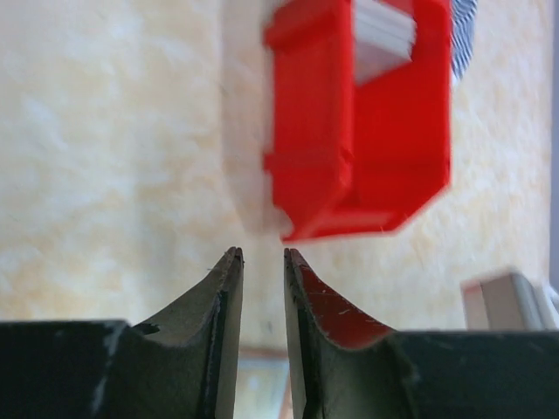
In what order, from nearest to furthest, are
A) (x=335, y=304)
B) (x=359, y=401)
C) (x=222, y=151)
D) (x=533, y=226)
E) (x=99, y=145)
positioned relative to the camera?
(x=359, y=401) < (x=335, y=304) < (x=99, y=145) < (x=222, y=151) < (x=533, y=226)

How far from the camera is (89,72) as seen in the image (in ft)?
0.655

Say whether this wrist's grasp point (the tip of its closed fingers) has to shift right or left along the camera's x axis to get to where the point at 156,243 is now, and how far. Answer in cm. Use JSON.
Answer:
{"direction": "left", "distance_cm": 6.8}

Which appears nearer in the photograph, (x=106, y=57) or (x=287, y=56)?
(x=106, y=57)

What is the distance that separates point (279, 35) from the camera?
0.830 feet

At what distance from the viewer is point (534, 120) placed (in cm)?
59.2

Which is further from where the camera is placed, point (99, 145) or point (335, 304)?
point (99, 145)

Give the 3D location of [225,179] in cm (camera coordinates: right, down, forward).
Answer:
(-3.7, -2.0, 25.5)

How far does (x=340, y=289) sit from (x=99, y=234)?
205 millimetres

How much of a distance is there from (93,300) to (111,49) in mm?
141

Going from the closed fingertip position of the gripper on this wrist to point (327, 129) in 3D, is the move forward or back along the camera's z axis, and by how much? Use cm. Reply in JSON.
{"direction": "forward", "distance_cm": 7.4}

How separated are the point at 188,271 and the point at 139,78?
12.1 cm

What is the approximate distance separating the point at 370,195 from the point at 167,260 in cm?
17.4

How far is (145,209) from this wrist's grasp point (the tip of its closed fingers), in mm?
105

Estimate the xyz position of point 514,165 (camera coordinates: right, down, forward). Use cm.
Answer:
(33.7, -6.3, 55.2)

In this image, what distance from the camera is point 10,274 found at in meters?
0.180

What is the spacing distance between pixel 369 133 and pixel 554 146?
512 mm

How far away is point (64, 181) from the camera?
0.194 metres

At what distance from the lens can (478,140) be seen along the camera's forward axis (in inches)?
18.87

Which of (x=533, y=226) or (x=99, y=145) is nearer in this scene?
(x=99, y=145)

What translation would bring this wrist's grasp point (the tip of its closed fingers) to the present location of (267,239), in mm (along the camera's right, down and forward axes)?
(-2, 3, 130)

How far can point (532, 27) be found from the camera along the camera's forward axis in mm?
574

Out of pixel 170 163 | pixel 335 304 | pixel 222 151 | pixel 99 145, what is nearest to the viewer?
pixel 335 304

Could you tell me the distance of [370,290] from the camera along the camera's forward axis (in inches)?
14.05

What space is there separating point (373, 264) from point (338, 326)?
293mm

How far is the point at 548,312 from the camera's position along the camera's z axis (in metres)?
0.140

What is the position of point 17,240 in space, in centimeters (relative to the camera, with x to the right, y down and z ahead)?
(-13.1, 1.6, 18.1)
